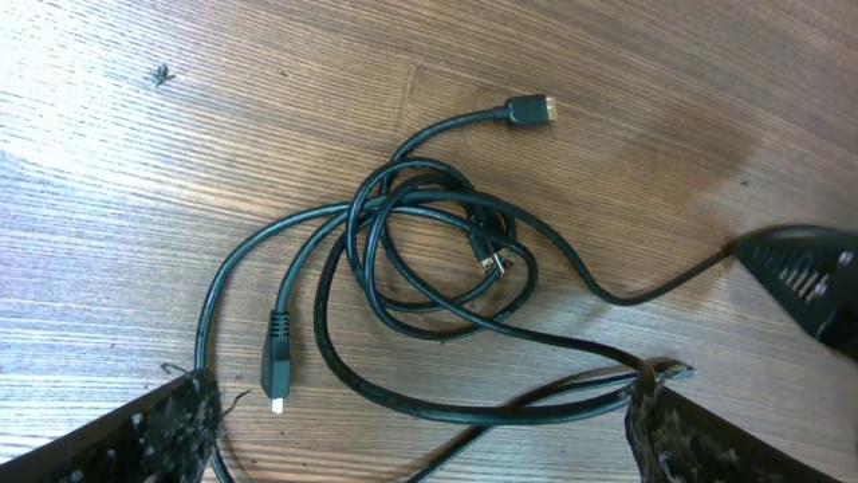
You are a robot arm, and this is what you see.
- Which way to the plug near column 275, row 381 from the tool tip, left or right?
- Left
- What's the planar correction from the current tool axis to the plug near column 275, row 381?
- 7.9 centimeters left, 9.0 centimeters down
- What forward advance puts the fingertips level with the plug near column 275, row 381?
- 9.8 centimeters
